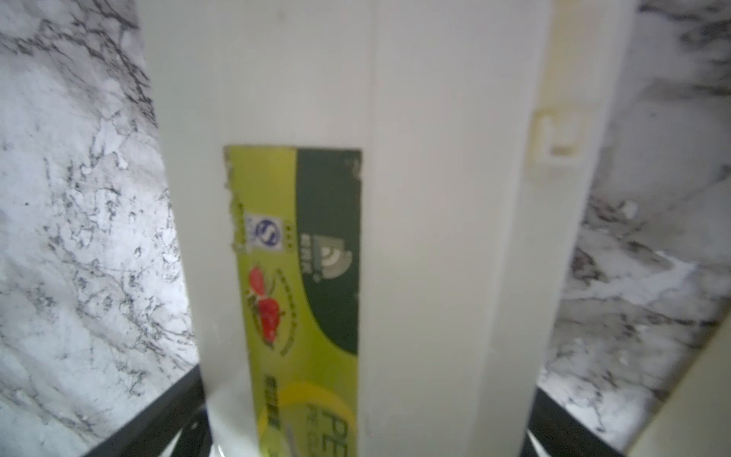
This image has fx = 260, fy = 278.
Q: Which is the more faraway one, the spot at pixel (x=626, y=113) or the spot at pixel (x=110, y=17)?
A: spot at pixel (x=110, y=17)
Q: For this image, determine the depth of the spot at pixel (x=88, y=224). Use mm. Roughly is fine. Digits only.
A: 133
Q: What's the depth to the spot at pixel (x=112, y=56)? Use mm. Roughly is fine. Digits only.
A: 112
Q: What's the depth to the spot at pixel (x=155, y=194)? Use mm. Roughly is fine. Digits only.
A: 121
Q: Is the spot at pixel (x=580, y=384) at less than 200 mm from the camera? Answer yes or no.
A: yes
Q: How far is the spot at pixel (x=172, y=341) from where the picture was taken? Use mm. Roughly is fine. Digits only.
A: 136
